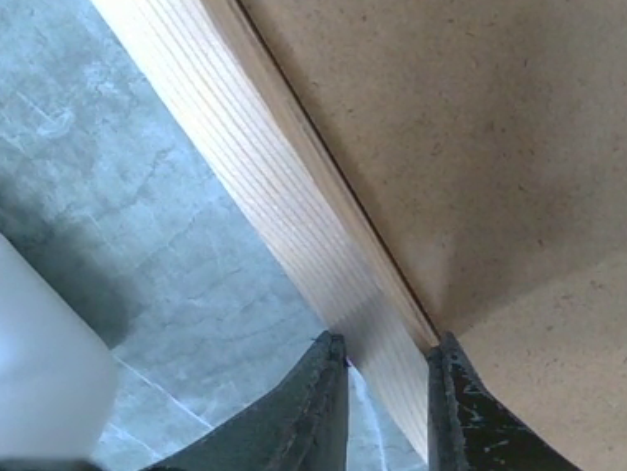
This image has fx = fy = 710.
Prompt: which one is more distant the spot at (518, 382) or the spot at (207, 42)
(1) the spot at (518, 382)
(2) the spot at (207, 42)
Response: 1

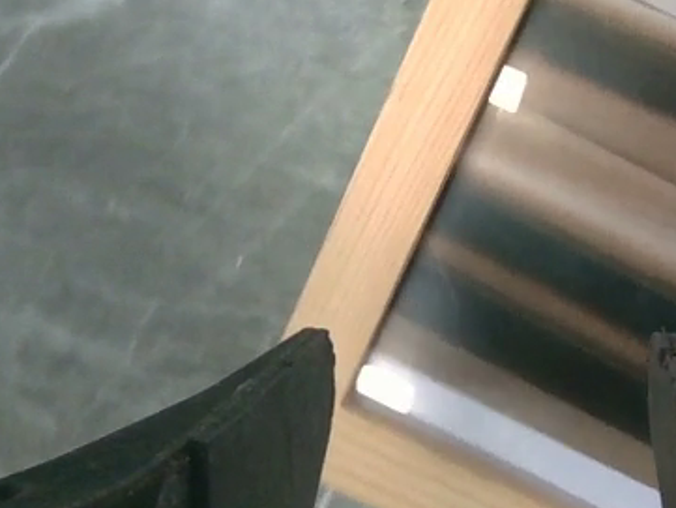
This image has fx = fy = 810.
Prompt: which one is more distant the spot at (523, 74) or the spot at (105, 392)
(1) the spot at (105, 392)
(2) the spot at (523, 74)
Response: 1

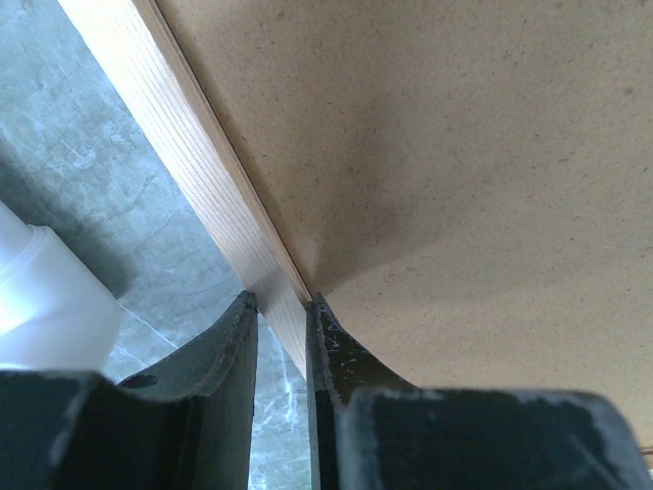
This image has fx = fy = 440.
Prompt: which one is more distant the spot at (410, 203) or the spot at (130, 289)
(1) the spot at (410, 203)
(2) the spot at (130, 289)
Response: 2

